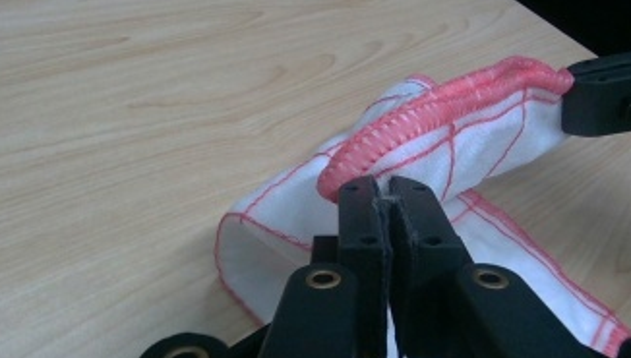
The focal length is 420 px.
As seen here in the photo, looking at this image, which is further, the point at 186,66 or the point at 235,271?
the point at 186,66

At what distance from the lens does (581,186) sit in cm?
26.4

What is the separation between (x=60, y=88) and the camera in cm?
23.0

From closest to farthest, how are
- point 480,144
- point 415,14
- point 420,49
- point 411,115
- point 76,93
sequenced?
point 411,115, point 480,144, point 76,93, point 420,49, point 415,14

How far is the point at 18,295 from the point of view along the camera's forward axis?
0.516ft

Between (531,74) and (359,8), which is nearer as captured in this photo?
(531,74)

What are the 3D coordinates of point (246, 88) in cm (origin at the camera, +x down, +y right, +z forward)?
(-5.5, -4.1, 26.0)

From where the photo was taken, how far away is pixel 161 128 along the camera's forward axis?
0.225 m

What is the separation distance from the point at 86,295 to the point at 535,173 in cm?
25.5

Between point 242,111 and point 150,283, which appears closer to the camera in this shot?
point 150,283

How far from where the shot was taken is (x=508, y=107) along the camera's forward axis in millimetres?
130

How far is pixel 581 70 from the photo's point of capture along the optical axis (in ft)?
0.503

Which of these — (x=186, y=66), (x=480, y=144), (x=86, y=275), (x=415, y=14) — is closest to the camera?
(x=480, y=144)

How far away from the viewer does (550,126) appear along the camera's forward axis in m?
0.155

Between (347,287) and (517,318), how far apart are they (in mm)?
26

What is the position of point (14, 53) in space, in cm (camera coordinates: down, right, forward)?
(-6.8, -16.2, 24.0)

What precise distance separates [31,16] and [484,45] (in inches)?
13.08

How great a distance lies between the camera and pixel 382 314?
0.078 meters

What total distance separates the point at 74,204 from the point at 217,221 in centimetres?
6.0

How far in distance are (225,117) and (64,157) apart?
8.0 centimetres

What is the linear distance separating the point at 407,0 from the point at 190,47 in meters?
0.214

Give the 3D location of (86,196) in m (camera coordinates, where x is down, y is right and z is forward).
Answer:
(0.008, -0.100, 0.190)

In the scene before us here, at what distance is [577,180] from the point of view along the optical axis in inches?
10.51
